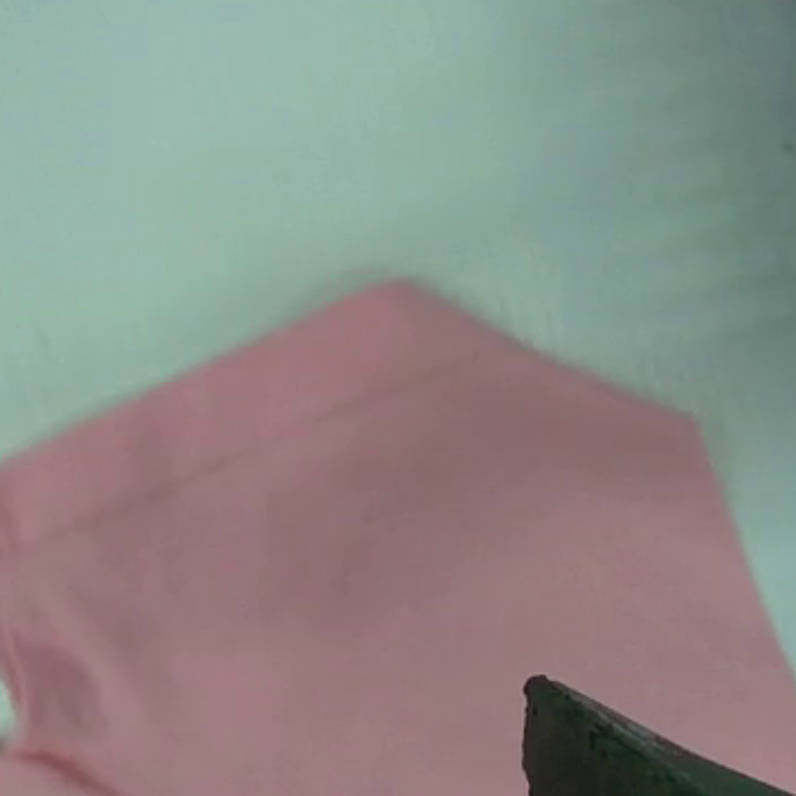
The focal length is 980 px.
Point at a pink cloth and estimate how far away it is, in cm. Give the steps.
Location: (385, 520)
Endpoints: (3, 675), (790, 675)
Apparent span = 790 - 3 = 787 px
Real span ~ 18.9 cm
Depth = focal length * real span / apparent span = 980 * 18.9 / 787 = 23.5 cm
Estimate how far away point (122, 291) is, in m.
0.231
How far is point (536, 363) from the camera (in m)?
0.224
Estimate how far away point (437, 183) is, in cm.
22.2
